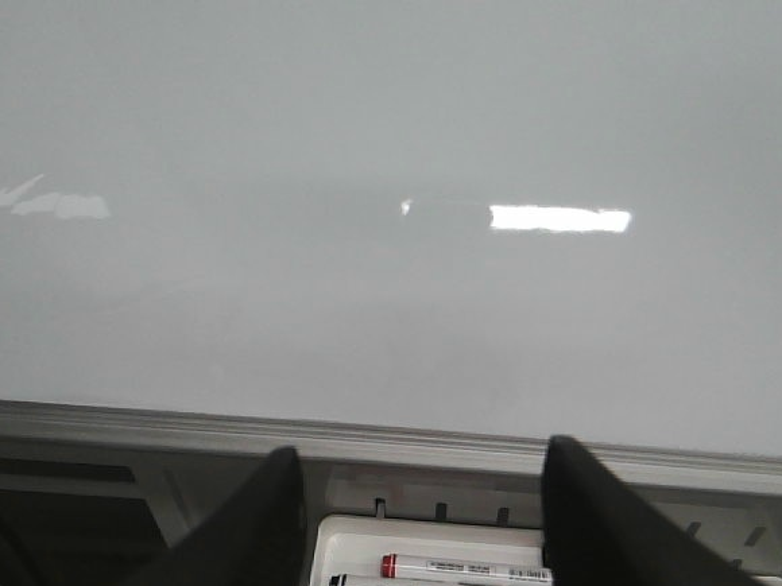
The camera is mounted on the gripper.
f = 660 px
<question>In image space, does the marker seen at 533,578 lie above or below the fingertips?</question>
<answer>below</answer>
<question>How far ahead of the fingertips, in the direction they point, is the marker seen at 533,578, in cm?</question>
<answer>about 23.2 centimetres</answer>
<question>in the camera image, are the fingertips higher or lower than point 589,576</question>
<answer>higher</answer>
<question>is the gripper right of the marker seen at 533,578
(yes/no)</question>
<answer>no</answer>
